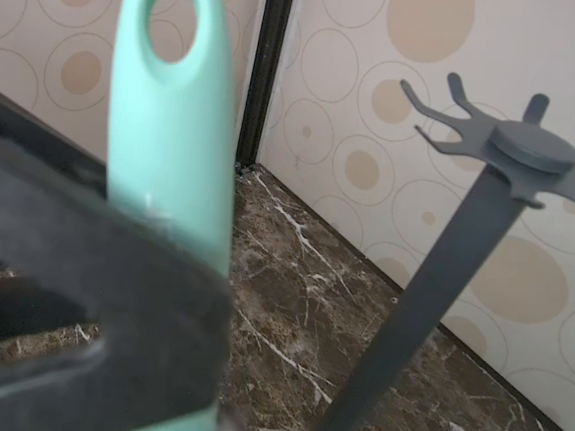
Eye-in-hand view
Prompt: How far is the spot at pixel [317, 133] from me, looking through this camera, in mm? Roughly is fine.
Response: 762

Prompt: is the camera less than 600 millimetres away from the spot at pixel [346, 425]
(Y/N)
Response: Y

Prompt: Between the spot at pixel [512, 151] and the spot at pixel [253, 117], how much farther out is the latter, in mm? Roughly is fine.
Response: 625

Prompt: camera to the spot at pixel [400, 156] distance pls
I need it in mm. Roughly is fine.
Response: 681

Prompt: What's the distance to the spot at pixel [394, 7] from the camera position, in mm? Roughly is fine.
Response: 608

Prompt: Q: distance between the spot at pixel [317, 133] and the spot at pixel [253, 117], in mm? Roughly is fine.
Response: 124

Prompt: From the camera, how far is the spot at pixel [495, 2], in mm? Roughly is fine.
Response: 537

